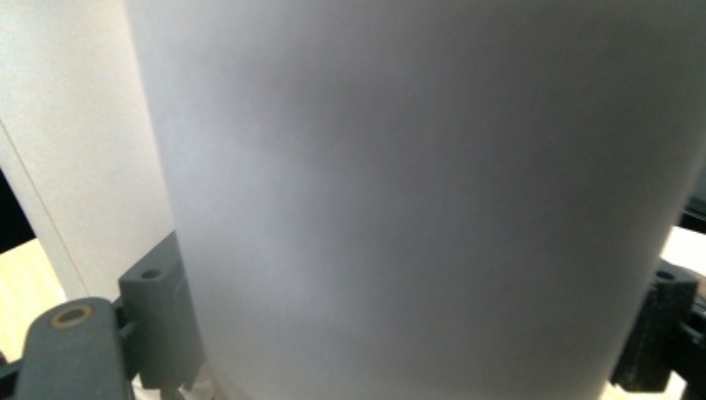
Prompt: The spot at pixel (22, 285) is how far from the camera? Reply in plain English.
Response: The spot at pixel (22, 285) sits about 342 mm away.

Prompt: Along the optical axis, what's the offset from the spot at pixel (137, 347) to the spot at pixel (44, 167)? Reply in plain English.
Response: Looks like 26 mm.

Prompt: What is the distance between the camera and the spot at pixel (20, 177)? Reply in plain English.
Response: It's roughly 96 mm from the lens.

Prompt: Okay, how far behind the spot at pixel (651, 354) does the spot at pixel (125, 50) sit? Reply in plain English.
Response: Around 23 mm deeper.

Prompt: Depth to the spot at pixel (97, 109), please. Reply in plain English.
Response: Depth: 92 mm.

